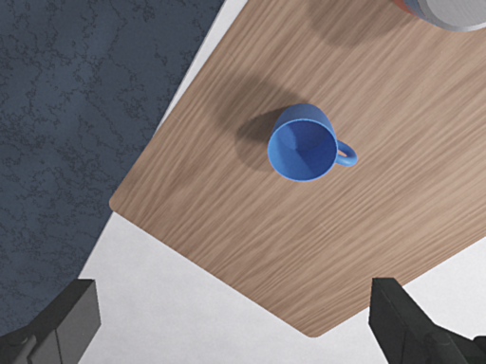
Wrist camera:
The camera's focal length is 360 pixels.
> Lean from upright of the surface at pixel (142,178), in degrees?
90
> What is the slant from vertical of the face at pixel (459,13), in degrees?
90
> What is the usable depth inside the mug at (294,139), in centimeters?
6.1
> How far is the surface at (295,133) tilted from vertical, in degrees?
90
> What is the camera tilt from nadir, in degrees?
32
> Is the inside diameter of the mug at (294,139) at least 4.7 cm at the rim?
Yes
